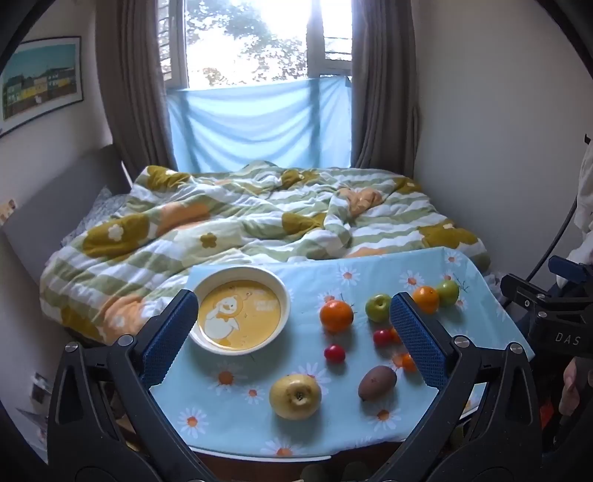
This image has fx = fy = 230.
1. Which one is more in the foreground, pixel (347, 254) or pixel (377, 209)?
pixel (347, 254)
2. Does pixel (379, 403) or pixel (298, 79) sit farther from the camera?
pixel (298, 79)
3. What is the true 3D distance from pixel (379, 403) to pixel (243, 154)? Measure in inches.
63.6
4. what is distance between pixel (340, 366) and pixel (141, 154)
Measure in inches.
64.5
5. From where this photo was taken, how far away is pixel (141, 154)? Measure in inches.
49.4
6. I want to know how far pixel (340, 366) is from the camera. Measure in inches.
12.6
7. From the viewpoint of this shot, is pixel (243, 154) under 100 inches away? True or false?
true
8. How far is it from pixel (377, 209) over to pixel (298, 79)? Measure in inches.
39.7
